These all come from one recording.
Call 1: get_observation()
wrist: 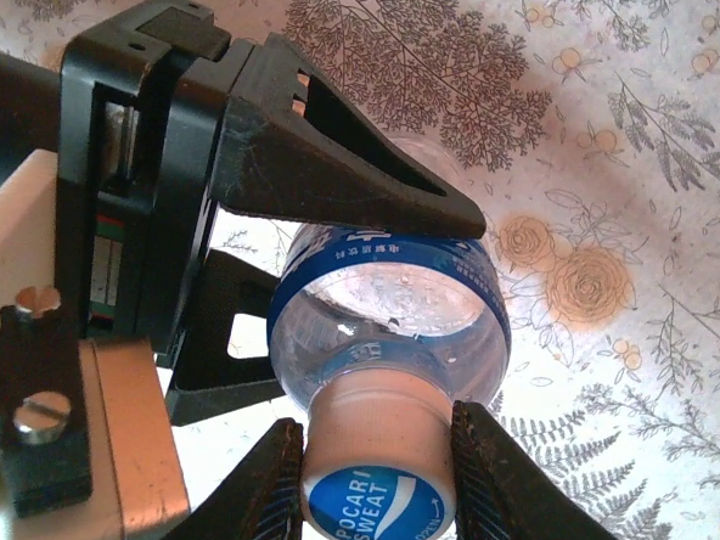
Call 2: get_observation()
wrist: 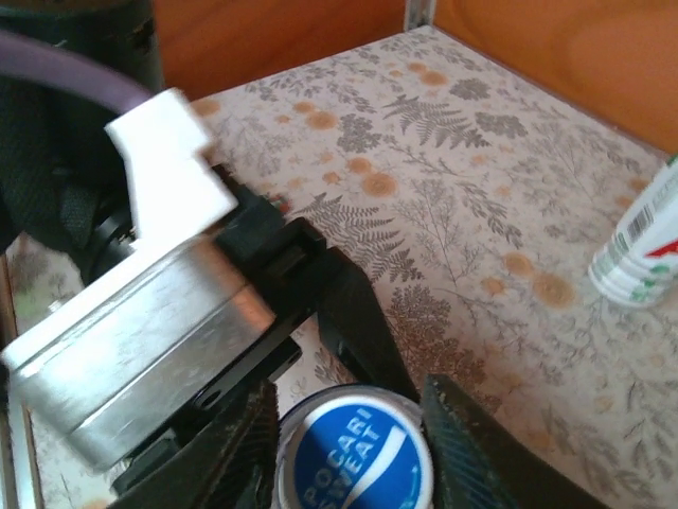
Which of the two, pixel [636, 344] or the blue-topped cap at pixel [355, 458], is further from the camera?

pixel [636, 344]

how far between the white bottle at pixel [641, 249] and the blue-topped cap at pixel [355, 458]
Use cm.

34.0

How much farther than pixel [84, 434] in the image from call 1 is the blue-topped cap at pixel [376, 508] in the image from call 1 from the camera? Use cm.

3.4

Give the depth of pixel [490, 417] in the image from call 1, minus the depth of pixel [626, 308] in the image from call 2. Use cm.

-28.8

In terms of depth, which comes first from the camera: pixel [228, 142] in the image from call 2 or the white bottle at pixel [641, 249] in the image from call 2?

white bottle at pixel [641, 249] in the image from call 2

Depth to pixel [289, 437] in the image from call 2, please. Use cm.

8.3

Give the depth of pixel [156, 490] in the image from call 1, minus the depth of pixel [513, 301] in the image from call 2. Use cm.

-31.2

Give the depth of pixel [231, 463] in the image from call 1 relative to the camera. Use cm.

27.8

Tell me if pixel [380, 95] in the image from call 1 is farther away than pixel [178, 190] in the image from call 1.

Yes

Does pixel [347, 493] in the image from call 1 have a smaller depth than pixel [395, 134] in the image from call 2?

Yes

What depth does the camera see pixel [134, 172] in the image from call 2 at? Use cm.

8.3

